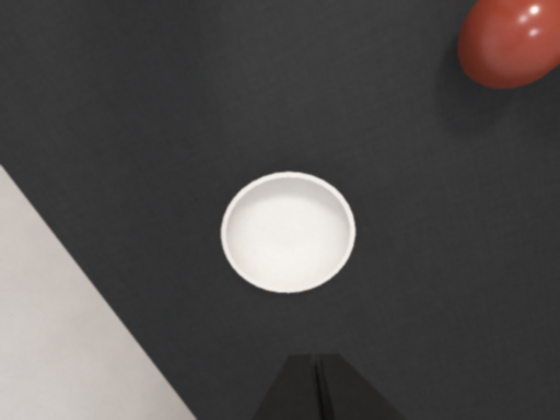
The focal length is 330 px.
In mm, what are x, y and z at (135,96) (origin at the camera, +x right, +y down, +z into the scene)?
(-98, -77, 224)

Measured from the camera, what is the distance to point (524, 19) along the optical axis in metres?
0.164

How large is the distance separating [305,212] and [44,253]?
1.298 feet

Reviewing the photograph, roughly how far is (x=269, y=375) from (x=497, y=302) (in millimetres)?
221

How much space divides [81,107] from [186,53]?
8.2 cm

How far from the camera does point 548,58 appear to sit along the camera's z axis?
171 mm

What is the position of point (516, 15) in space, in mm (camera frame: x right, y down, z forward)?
(119, -97, 165)

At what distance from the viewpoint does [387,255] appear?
27.5 cm

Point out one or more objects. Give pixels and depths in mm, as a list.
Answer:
- ball (510, 42): 170 mm
- bowl (288, 232): 260 mm

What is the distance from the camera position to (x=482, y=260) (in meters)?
0.279

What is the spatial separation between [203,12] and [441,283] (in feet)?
0.908

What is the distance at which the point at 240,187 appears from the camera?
250 mm

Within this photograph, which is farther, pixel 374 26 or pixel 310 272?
pixel 310 272

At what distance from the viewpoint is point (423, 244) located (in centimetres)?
27.2

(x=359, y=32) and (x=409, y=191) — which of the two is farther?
(x=409, y=191)

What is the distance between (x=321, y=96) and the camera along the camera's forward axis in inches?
8.92

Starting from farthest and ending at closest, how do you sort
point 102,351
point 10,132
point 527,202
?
1. point 102,351
2. point 527,202
3. point 10,132

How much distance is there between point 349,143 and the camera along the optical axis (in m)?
0.239
